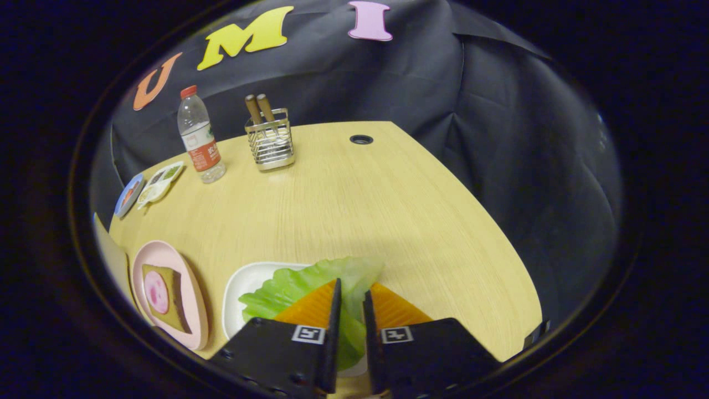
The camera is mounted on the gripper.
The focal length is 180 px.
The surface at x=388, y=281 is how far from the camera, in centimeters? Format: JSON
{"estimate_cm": 17.1}
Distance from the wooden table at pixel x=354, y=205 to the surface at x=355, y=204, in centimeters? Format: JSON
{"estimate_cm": 0.3}
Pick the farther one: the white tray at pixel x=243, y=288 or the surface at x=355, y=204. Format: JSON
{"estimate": "surface at x=355, y=204"}
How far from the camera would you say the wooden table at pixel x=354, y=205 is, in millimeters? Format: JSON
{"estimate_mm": 255}
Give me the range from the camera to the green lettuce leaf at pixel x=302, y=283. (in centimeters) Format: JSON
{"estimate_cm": 14.0}
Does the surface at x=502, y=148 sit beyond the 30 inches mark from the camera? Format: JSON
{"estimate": false}
